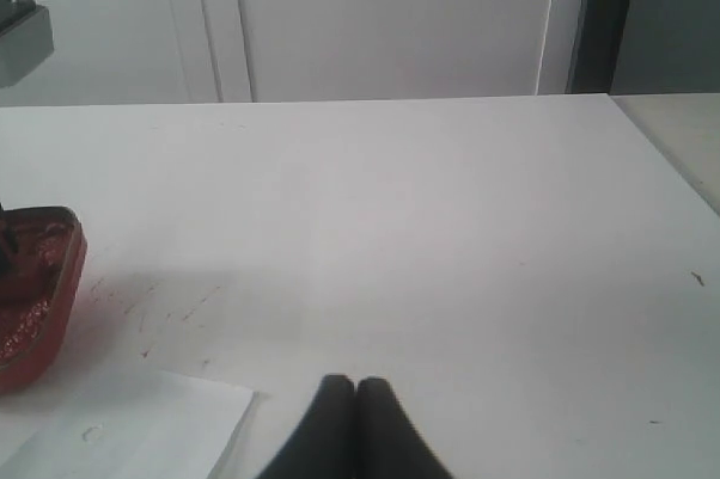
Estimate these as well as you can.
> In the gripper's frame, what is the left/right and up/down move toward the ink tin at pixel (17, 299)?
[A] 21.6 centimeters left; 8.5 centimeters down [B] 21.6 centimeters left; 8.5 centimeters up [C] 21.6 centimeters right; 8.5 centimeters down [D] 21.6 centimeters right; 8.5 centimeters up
A
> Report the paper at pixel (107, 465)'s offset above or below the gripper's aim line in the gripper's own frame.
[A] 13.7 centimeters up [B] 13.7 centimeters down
B
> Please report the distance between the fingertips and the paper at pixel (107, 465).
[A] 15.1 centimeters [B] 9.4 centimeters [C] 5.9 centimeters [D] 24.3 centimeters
D
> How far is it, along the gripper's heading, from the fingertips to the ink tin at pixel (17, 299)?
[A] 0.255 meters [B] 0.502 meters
A
